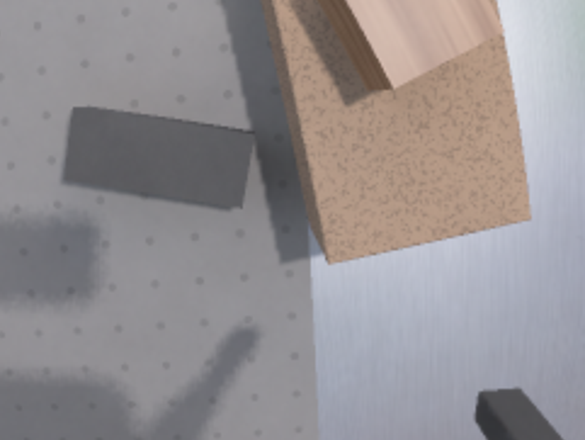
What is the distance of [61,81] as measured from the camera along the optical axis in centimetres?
30.6

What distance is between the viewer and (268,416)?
352 millimetres

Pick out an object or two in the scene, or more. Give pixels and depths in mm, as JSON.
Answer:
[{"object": "block", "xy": [158, 156], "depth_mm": 288}, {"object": "box", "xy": [399, 139], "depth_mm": 242}, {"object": "cube", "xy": [406, 6], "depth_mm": 188}]

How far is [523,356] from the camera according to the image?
357mm

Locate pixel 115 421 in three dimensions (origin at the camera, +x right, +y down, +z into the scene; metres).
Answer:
(-0.108, 0.124, 0.347)

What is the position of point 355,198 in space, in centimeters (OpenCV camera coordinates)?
(2.6, -0.9, 24.6)

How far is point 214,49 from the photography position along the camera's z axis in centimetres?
30.9

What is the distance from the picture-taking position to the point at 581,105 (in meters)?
0.33

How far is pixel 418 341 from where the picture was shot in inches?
13.77

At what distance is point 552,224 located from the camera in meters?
0.34

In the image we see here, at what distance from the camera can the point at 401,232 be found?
0.820 feet
